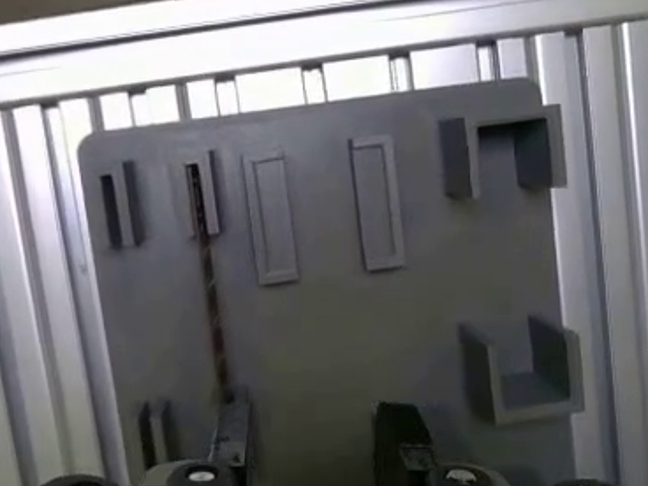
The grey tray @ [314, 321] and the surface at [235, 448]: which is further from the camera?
Of the grey tray @ [314, 321] and the surface at [235, 448], the one sitting further away is the grey tray @ [314, 321].
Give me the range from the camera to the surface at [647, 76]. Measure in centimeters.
The z-distance from the camera to the surface at [647, 76] is 32.6 cm.
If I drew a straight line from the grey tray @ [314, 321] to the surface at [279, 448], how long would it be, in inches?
In the real scene, the grey tray @ [314, 321] and the surface at [279, 448] are separated by 2.4 in, point to point.
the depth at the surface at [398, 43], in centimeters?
The camera is separated from the surface at [398, 43] by 31.4 cm.
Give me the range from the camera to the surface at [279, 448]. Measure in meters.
The distance from the camera to the surface at [279, 448] is 0.323 m.
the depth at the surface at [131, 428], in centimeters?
The surface at [131, 428] lies at roughly 30.6 cm from the camera.
